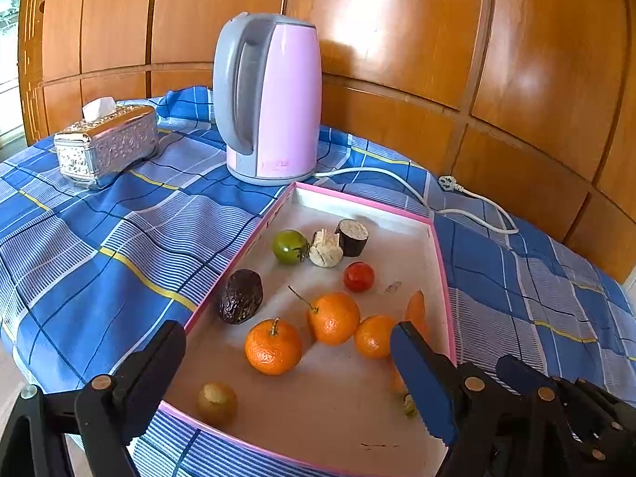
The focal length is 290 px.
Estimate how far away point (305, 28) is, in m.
0.285
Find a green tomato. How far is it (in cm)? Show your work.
Location: (290, 246)
Endpoints: (272, 247), (308, 247)
Apparent span = 308 - 272 = 36 px
Actual span ≈ 3.4 cm
Distance = focal length * actual span / apparent span = 290 * 3.4 / 36 = 27.4 cm
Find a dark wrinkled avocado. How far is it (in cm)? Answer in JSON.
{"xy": [241, 296], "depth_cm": 19.2}
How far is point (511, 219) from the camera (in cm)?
40.8
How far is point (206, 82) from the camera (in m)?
0.574
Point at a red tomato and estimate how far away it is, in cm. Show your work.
Location: (359, 276)
Endpoints: (358, 261), (358, 292)
Apparent span = 292 - 261 = 31 px
Actual span ≈ 2.8 cm
Distance = focal length * actual span / apparent span = 290 * 2.8 / 31 = 26.2 cm
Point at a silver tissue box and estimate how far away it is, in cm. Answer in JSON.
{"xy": [109, 146], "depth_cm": 35.7}
